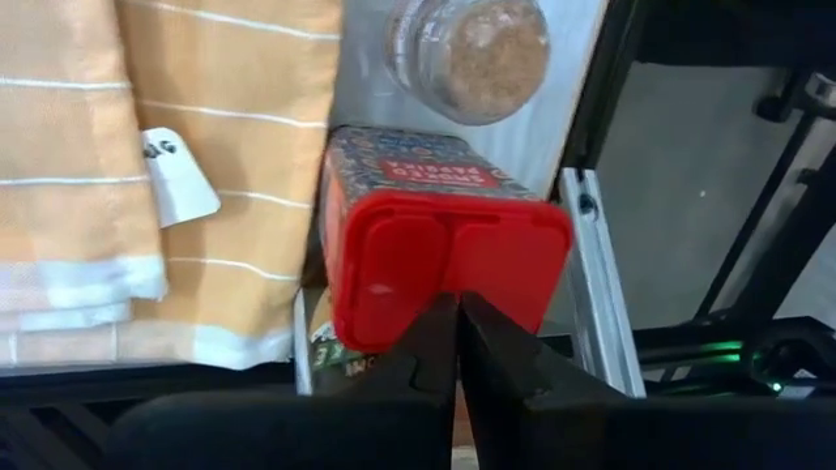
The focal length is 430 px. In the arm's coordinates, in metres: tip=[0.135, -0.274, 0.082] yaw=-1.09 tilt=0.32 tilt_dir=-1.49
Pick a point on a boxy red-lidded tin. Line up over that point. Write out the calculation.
Boxy red-lidded tin: pixel (438, 255)
Spot straight below the gripper: (388, 200)
Error right in the image: about -0.003 m
Error up in the image: about 0.013 m (as if seen from straight overhead; perspective puts the point's pixel below the landing spot)
Image right, in the arm's axes = (cos(yaw), sin(yaw)) = (cos(-1.09), sin(-1.09)) = (0.462, -0.887)
Image up, in the arm's axes = (-sin(yaw), cos(yaw)) = (0.887, 0.462)
Move = error right * image right + error up * image up = -0.003 * (0.462, -0.887) + 0.013 * (0.887, 0.462) = (0.010, 0.009) m
Target = tip + move = (0.135, -0.274) + (0.010, 0.009) = (0.145, -0.265) m
Length of the move = sqrt(0.010^2 + 0.009^2) = 0.013 m
Already lined up (within 0.02 m)? 0.013 < 0.02, so yes
